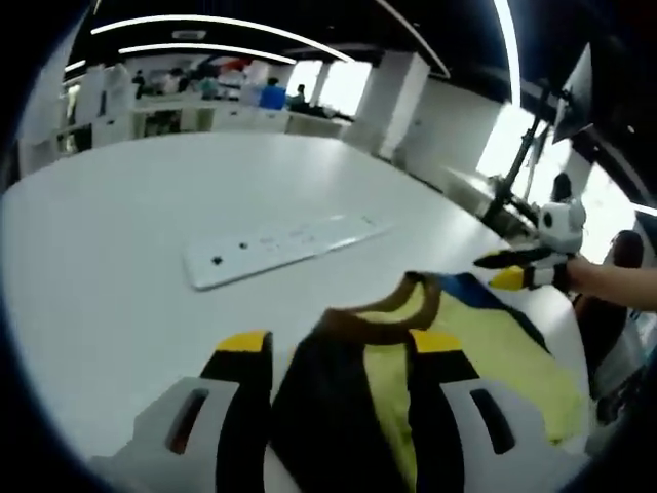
Assess if the spot at pixel (473, 81) is at a larger distance from the camera than the spot at pixel (361, 371).
=> Yep
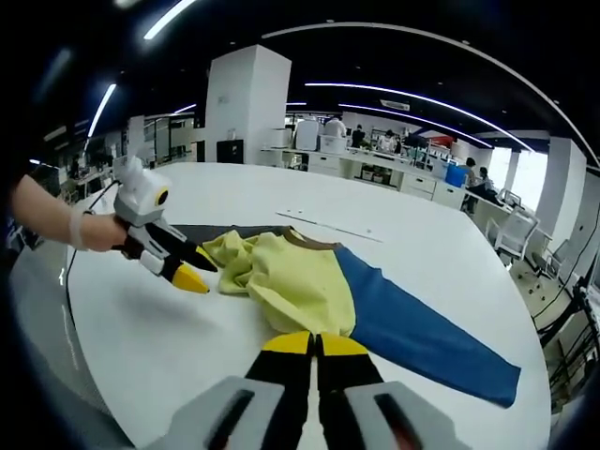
Assess if the spot at pixel (315, 157) is at a larger distance from the camera than the spot at pixel (208, 266).
=> Yep
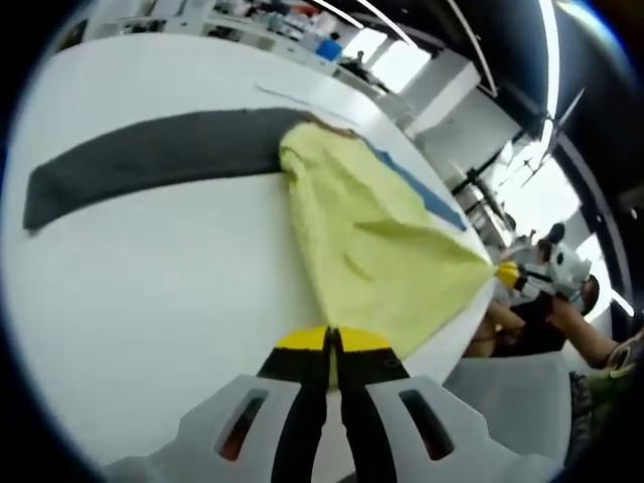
Assess if the spot at pixel (283, 76) is at a larger distance from the camera than the spot at pixel (476, 84).
=> Nope
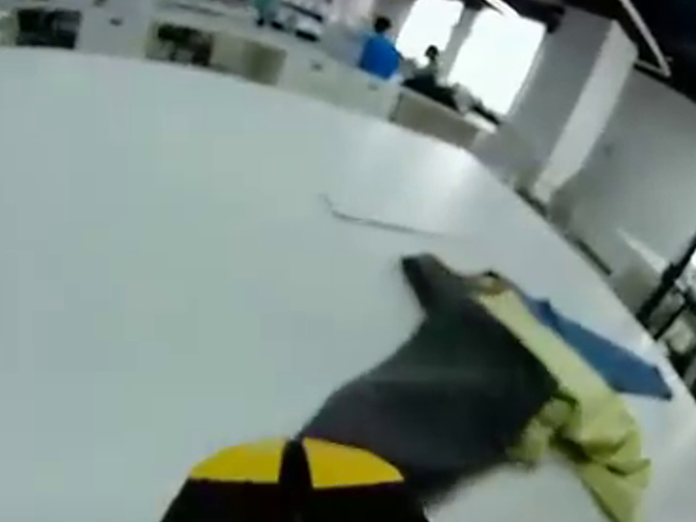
Assess if the spot at pixel (440, 306) is at a larger distance from the camera than the spot at pixel (276, 323).
=> Yep
